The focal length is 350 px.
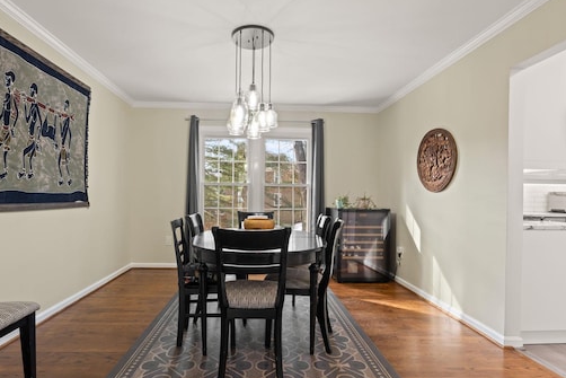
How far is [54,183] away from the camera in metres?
3.16

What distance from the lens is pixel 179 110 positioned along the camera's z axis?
17.5ft

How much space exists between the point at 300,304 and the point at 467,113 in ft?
8.02

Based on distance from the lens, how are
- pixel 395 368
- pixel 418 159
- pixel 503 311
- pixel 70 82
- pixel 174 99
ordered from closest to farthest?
pixel 395 368 → pixel 503 311 → pixel 70 82 → pixel 418 159 → pixel 174 99

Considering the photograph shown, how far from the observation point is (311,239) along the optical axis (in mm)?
2945

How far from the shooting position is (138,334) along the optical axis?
9.10 ft

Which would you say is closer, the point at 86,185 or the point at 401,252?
the point at 86,185

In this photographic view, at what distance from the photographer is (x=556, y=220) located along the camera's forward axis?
16.9ft

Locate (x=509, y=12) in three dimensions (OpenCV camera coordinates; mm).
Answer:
(1682, -1313, 2790)

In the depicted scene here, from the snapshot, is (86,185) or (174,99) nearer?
(86,185)

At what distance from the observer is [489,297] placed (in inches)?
118

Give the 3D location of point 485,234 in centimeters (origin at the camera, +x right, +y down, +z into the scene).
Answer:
(170, 39, 308)

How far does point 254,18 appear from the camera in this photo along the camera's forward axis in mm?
2809

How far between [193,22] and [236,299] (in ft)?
7.16

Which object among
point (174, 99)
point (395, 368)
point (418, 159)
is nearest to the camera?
point (395, 368)

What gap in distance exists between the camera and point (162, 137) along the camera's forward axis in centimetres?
527

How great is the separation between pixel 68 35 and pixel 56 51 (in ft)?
0.86

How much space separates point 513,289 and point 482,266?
1.04 ft

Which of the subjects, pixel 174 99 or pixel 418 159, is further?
pixel 174 99

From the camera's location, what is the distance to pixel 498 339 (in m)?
2.84

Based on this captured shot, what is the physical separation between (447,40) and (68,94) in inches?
142

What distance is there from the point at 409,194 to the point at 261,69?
95.0 inches

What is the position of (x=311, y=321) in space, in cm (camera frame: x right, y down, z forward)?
(20, 94, 249)
